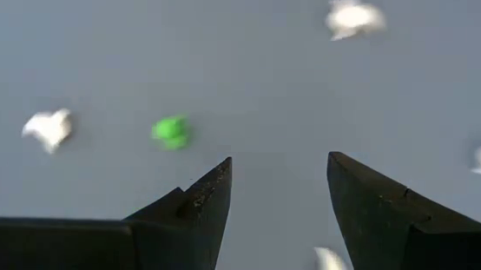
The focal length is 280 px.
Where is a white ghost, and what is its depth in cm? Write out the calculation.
Location: (49, 126)
Edge pixels: (38, 139), (64, 109)
Apparent span = √((64 − 38)² + (139 − 109)²) = 40 px
Real span ≈ 2.6 cm
Depth = focal length × real span ÷ apparent span = 280 × 2.6 ÷ 40 = 18.2 cm
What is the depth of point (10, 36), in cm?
19.6
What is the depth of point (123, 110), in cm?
19.0
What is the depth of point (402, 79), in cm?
19.3
